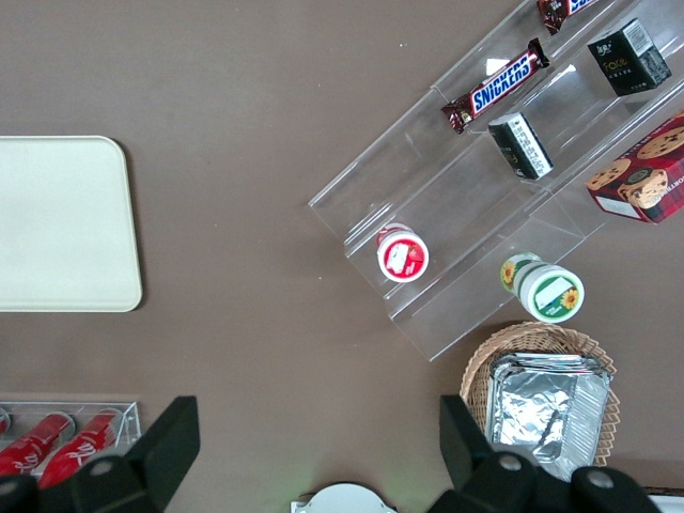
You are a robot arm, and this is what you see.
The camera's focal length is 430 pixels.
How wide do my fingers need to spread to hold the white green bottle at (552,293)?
To grasp the white green bottle at (552,293), the gripper must open about 1.9 inches.
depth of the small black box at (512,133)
From the look of it, the small black box at (512,133) is 16.7 inches from the camera.
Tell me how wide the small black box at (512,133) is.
The width of the small black box at (512,133) is 1.6 inches.
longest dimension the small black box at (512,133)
The estimate for the length of the small black box at (512,133) is 2.9 inches.
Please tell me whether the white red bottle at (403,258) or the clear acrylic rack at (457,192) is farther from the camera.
Measured from the camera, the farther of the white red bottle at (403,258) and the clear acrylic rack at (457,192) is the clear acrylic rack.
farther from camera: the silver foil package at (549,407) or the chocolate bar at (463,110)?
Between the chocolate bar at (463,110) and the silver foil package at (549,407), the one that lies farther from the camera is the silver foil package.
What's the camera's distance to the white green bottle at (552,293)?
Measured from the camera, the white green bottle at (552,293) is 15.0 inches away.
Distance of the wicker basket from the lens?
Along the camera's viewing axis, the wicker basket is 24.9 inches out.
